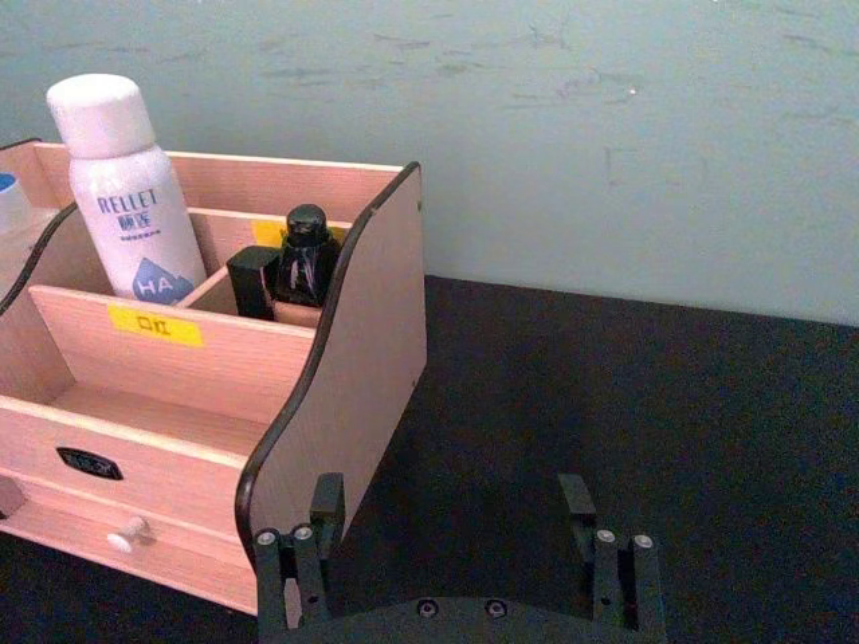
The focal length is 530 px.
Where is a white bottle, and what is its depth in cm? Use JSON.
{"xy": [124, 181], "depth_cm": 22.5}
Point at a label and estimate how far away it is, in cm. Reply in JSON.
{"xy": [144, 322], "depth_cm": 24.0}
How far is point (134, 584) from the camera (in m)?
0.236
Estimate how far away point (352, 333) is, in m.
0.229
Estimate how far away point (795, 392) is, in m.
0.328
